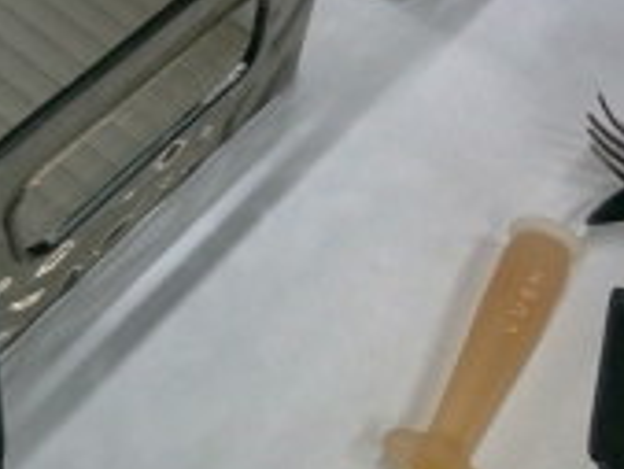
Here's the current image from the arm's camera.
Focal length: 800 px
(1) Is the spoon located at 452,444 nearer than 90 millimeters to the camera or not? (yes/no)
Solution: No
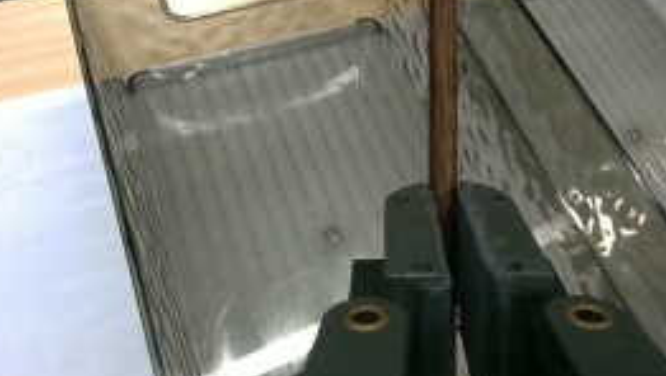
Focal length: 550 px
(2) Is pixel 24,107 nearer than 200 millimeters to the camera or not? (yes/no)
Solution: No
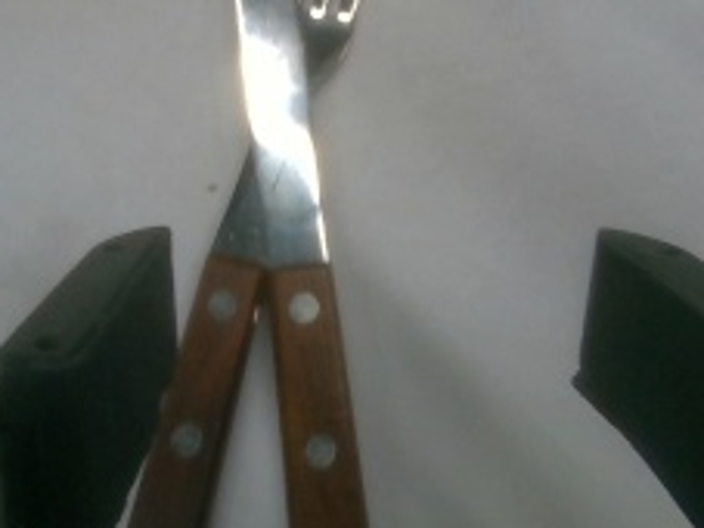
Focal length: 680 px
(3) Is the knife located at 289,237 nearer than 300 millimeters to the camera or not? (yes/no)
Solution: Yes
